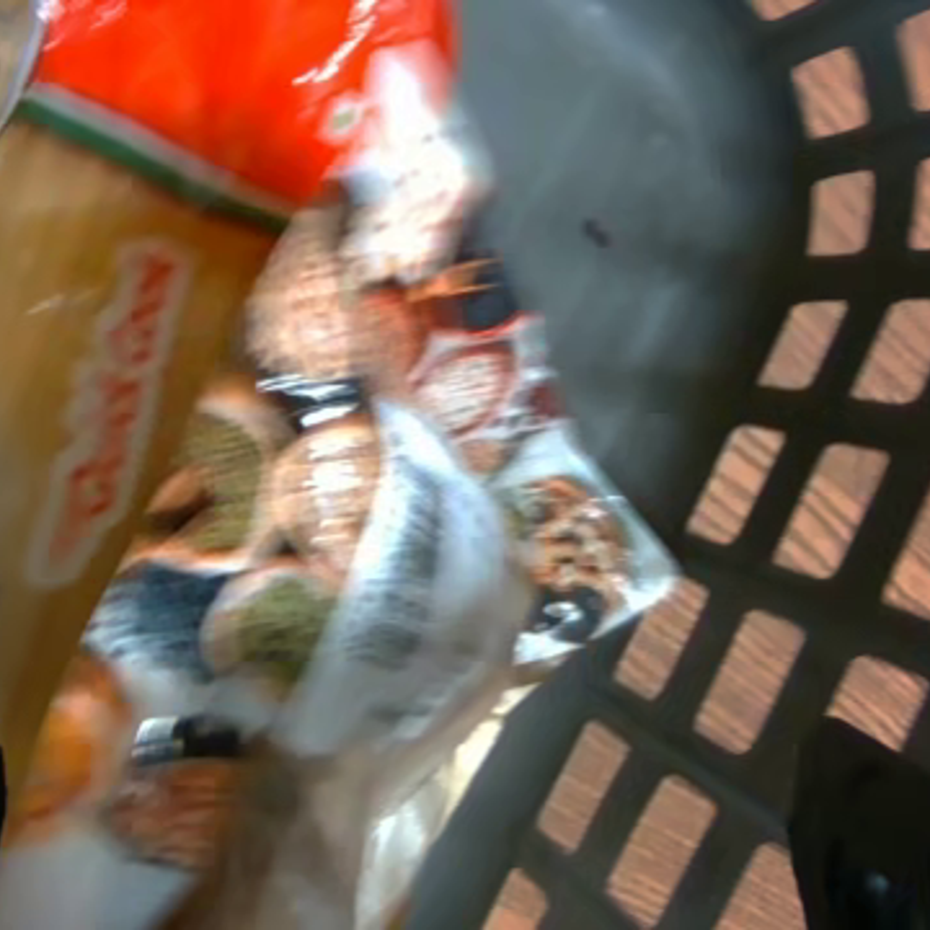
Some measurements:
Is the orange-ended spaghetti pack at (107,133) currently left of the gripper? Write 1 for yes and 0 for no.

1

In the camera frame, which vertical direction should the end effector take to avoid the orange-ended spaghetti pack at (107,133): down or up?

down

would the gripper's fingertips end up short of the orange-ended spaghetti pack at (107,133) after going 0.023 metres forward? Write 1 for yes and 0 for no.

1

